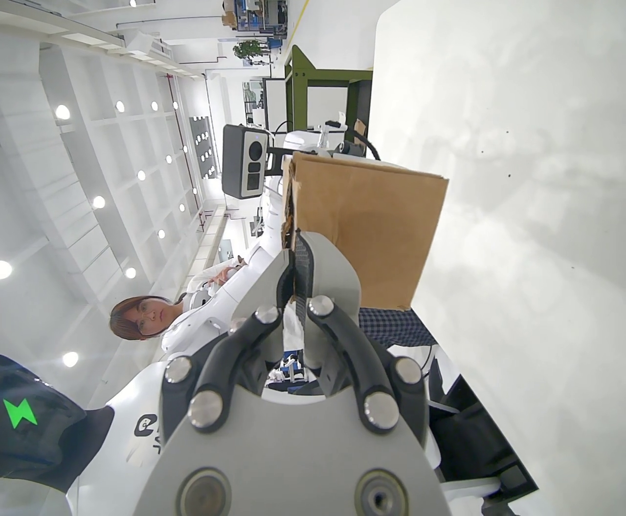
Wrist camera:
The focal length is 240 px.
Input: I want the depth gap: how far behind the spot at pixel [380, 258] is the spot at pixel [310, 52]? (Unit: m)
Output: around 2.878 m
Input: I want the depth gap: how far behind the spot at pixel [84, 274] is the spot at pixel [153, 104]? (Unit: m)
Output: around 1.719 m
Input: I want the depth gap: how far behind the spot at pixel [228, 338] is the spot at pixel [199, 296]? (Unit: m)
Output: around 0.786 m
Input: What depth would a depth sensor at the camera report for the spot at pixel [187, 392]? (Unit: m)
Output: around 0.063 m
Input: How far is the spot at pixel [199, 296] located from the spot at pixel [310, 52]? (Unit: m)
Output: around 3.586 m
